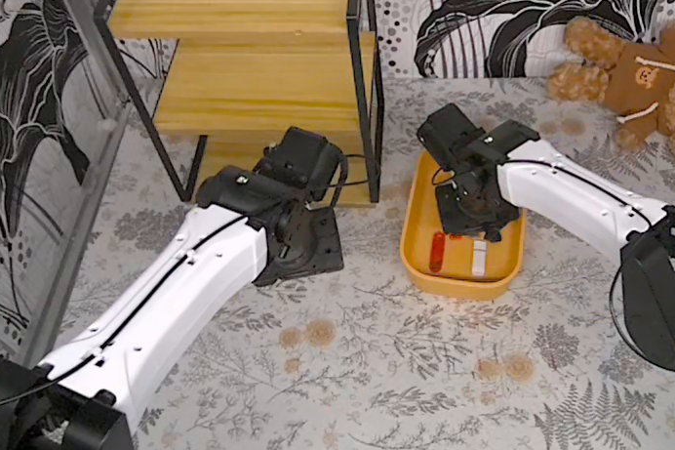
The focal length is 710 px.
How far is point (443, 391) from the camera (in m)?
0.896
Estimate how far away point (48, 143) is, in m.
1.048
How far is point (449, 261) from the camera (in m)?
1.009
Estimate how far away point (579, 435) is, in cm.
85.5
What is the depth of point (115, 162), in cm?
113.4
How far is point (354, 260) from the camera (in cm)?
102.1
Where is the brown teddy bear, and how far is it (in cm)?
(652, 87), 111.7 cm
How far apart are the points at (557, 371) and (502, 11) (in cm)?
57.6
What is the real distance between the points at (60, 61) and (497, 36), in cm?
69.7
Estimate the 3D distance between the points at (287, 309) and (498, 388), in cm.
30.2
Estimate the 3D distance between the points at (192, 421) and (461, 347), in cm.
34.7
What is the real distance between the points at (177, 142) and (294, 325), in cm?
39.6
